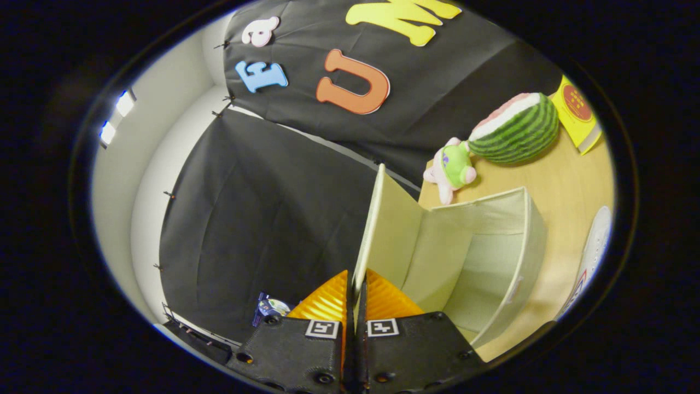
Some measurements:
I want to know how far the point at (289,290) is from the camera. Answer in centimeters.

That's 78.2cm.

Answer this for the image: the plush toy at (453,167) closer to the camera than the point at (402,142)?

yes

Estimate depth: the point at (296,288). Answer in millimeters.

It's about 797mm away.

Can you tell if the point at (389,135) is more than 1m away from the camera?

no

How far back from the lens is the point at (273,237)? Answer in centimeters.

Looks like 81.6cm.

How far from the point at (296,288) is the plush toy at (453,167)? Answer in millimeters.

Best guess: 954mm.

